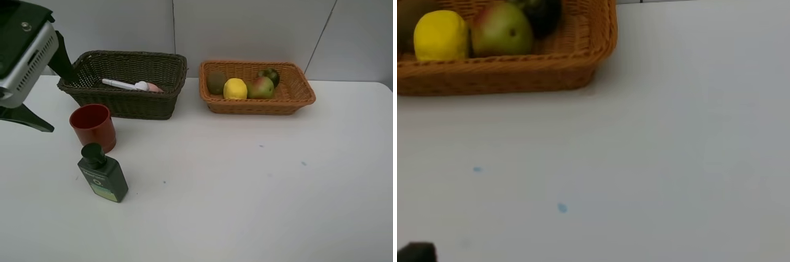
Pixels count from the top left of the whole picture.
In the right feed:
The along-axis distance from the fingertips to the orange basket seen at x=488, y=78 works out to 41 cm.
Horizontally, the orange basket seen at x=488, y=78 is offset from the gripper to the left.
